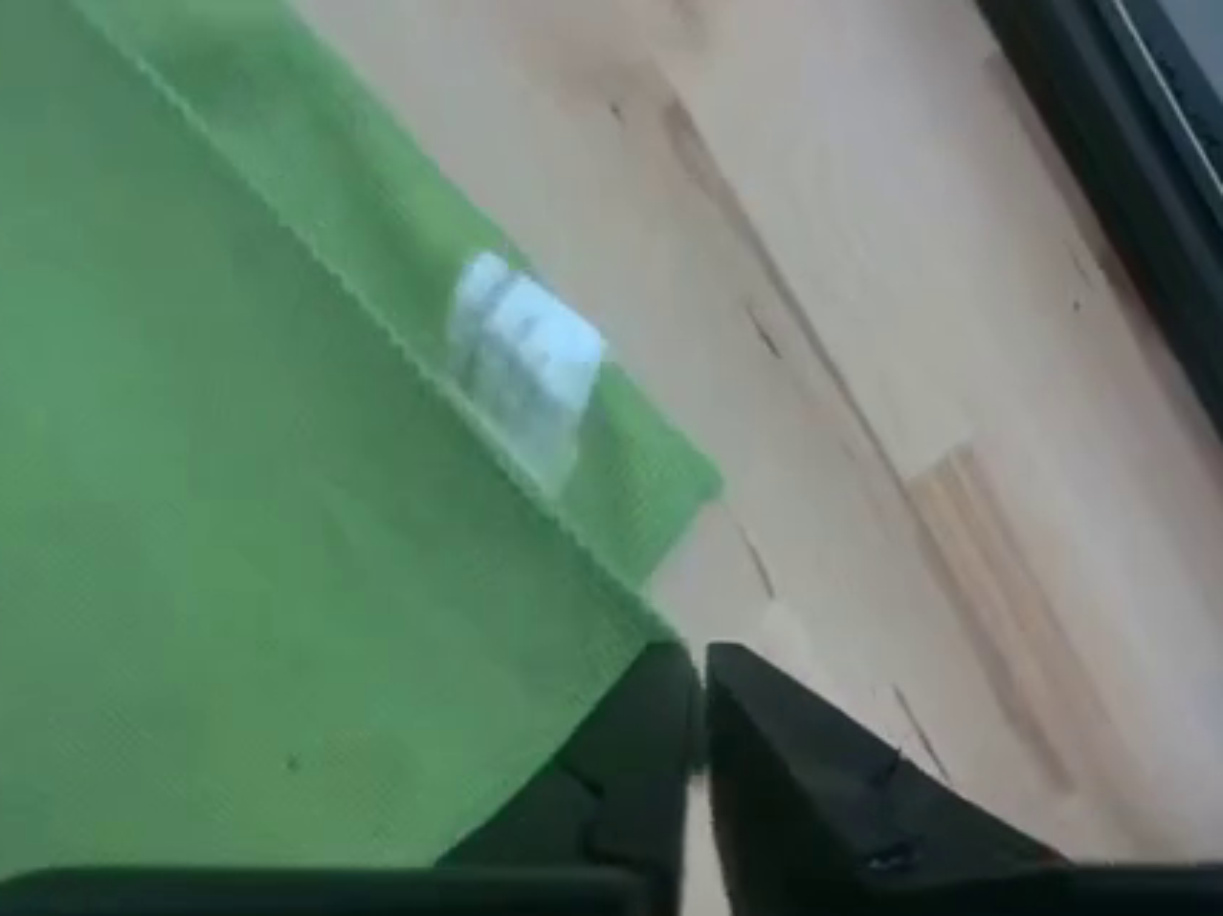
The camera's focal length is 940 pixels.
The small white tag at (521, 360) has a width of 0.04 m.
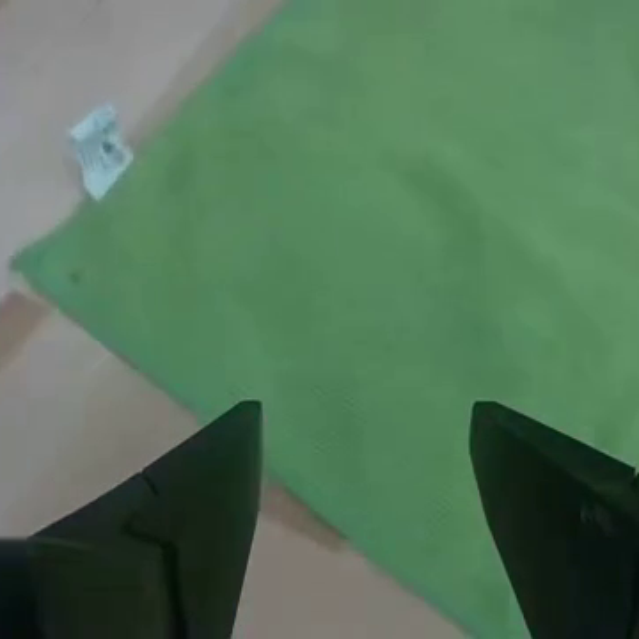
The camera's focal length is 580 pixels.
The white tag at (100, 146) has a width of 0.02 m.
